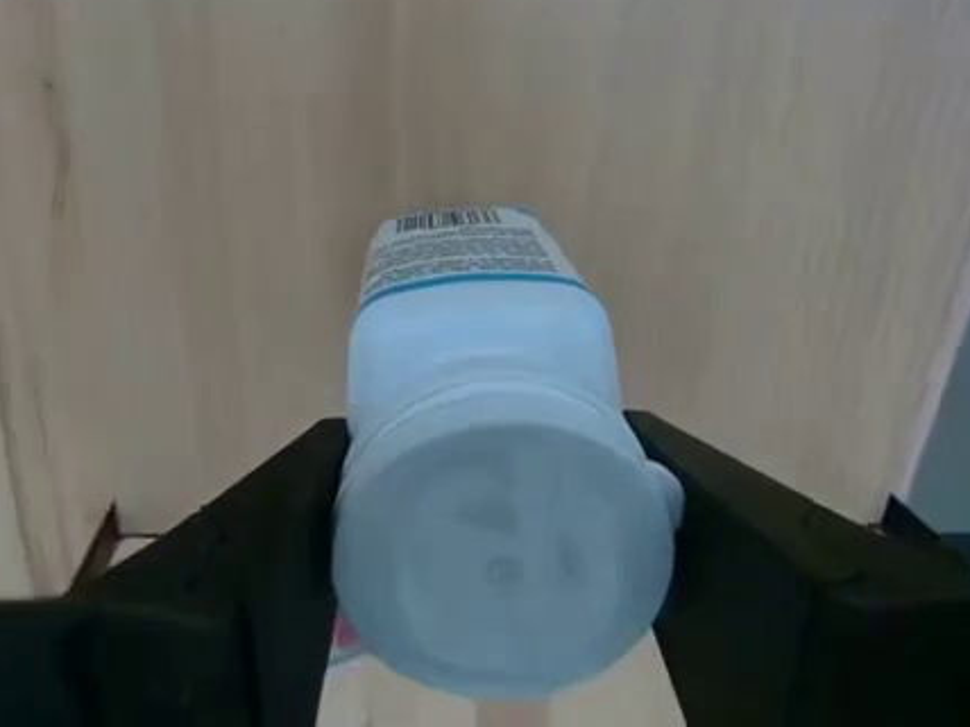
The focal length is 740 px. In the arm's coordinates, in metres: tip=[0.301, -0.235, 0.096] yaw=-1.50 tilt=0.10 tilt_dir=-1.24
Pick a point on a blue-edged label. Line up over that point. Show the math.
Blue-edged label: pixel (465, 254)
Going straight down, the gripper lands at: (476, 447)
Error right in the image ≈ 0.000 m
Error up in the image ≈ 0.027 m
Image right, in the arm's axes = (cos(yaw), sin(yaw)) = (cos(-1.50), sin(-1.50)) = (0.071, -0.997)
Image up, in the arm's axes = (-sin(yaw), cos(yaw)) = (0.997, 0.071)
Move = error right × image right + error up × image up = 0.000 × (0.071, -0.997) + 0.027 × (0.997, 0.071) = (0.027, 0.002) m
New position = tip + move = (0.301, -0.235) + (0.027, 0.002) = (0.328, -0.233) m
Distance to move = √(0.027² + 0.002²) = 0.027 m
Already lined up (within 0.02 m)? 0.027 ≥ 0.02, so no
